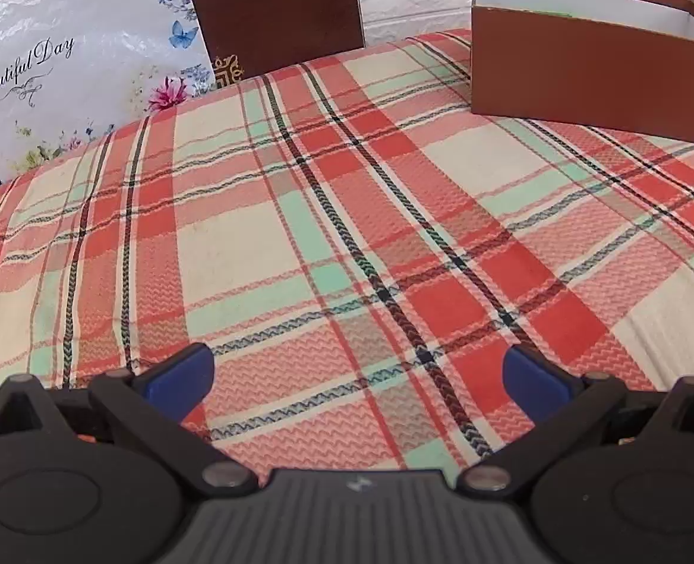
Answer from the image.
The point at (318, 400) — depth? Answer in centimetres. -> 20.4 cm
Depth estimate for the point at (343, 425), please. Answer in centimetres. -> 19.3 cm
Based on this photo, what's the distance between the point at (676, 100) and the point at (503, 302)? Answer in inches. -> 10.6 in
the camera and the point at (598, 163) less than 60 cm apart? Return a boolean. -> True
